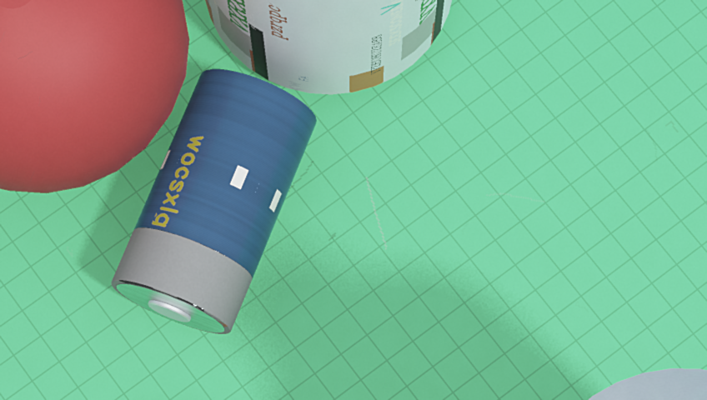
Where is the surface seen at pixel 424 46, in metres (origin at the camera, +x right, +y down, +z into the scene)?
(0.019, -0.041, 0.531)

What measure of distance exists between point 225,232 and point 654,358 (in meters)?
0.118

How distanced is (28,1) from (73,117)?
0.030 m

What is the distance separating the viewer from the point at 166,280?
0.491 m

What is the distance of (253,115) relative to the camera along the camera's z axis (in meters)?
0.503

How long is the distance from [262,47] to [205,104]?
2.1 centimetres

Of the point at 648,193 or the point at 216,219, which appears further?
the point at 648,193

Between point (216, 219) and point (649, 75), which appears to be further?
point (649, 75)

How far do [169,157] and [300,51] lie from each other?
0.043 metres

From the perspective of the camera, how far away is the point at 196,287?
492mm

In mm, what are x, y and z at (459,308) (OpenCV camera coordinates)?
(28, 29, 523)

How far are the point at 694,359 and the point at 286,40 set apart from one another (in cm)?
13.6

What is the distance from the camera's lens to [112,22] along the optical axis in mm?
475

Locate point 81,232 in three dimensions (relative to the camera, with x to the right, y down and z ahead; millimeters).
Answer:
(-73, 9, 528)

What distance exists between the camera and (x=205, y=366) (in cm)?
51.8

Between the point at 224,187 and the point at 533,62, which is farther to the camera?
the point at 533,62

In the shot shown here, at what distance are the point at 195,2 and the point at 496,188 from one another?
0.098 meters

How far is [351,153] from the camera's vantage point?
535mm

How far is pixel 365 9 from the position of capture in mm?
479

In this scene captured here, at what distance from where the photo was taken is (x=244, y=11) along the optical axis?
494 mm

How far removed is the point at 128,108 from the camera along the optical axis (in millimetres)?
484
